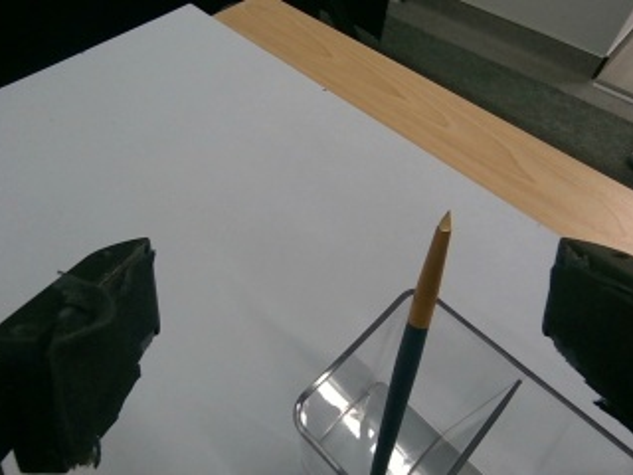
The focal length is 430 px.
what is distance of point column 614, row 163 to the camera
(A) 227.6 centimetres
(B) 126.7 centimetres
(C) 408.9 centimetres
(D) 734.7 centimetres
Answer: (B)
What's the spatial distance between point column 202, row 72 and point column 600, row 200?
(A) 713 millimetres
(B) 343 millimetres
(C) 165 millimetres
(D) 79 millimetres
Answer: (B)
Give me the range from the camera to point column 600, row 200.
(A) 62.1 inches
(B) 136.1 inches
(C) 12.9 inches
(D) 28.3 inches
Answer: (C)
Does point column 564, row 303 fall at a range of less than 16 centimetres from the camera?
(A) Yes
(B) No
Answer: (A)
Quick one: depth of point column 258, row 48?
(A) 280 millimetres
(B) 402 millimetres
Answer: (B)
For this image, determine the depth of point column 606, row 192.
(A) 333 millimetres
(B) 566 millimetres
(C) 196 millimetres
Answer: (A)
